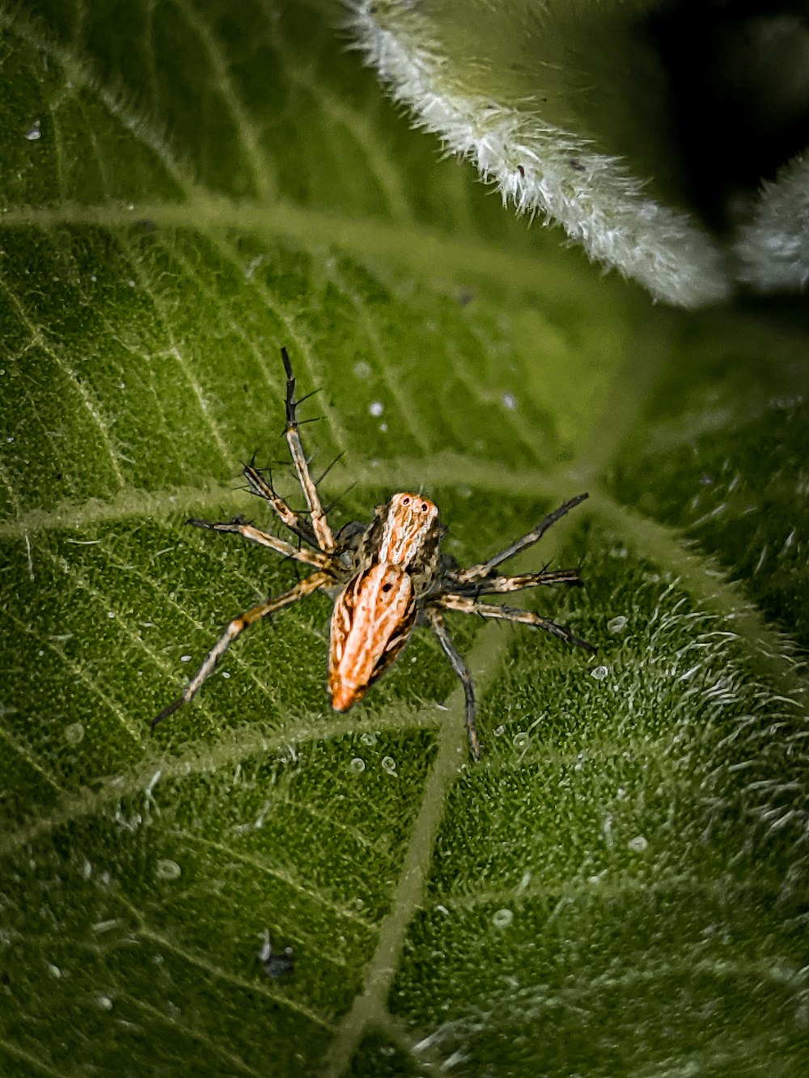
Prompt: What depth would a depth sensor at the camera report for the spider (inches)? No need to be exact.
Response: Around 2 in.

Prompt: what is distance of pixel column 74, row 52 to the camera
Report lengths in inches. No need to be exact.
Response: Around 2 in.

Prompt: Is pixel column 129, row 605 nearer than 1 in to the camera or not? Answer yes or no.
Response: No.

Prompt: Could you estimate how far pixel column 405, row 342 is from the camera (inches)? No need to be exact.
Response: Around 2 in.

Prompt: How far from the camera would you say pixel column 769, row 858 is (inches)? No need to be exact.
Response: Around 2 in.

